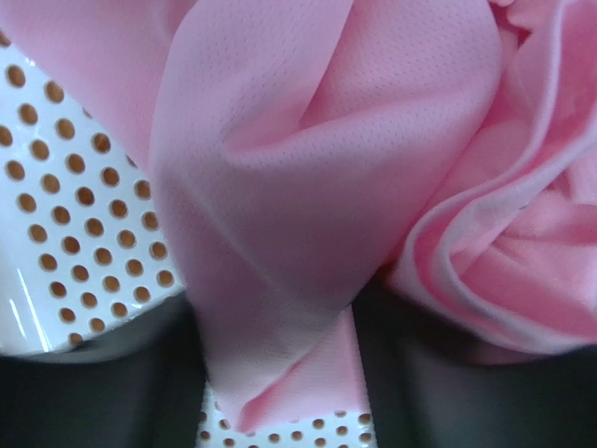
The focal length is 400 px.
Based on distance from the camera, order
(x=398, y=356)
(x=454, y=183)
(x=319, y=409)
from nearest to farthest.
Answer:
(x=398, y=356) < (x=454, y=183) < (x=319, y=409)

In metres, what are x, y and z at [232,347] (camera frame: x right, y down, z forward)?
(-0.020, 0.038, 0.123)

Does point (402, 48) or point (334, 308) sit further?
point (334, 308)

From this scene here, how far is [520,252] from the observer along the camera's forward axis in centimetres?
12.2

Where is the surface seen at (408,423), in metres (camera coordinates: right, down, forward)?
(0.021, 0.039, 0.078)

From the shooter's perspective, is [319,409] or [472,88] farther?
[319,409]

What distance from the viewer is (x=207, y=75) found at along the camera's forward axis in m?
0.09

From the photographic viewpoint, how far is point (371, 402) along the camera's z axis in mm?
113

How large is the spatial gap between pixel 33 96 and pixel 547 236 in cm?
17.1

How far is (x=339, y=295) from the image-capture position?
0.12 m

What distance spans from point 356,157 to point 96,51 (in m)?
0.08

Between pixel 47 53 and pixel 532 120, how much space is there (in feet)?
0.45

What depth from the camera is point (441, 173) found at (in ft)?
0.35

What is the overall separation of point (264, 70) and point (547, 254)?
0.324 ft

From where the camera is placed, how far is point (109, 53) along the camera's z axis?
113 mm

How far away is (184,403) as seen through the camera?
96 mm

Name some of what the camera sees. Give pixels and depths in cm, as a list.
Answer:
- white perforated basket (37, 215): 14.6 cm
- crumpled light pink t-shirt (306, 139): 9.7 cm

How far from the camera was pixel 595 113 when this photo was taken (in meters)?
0.10
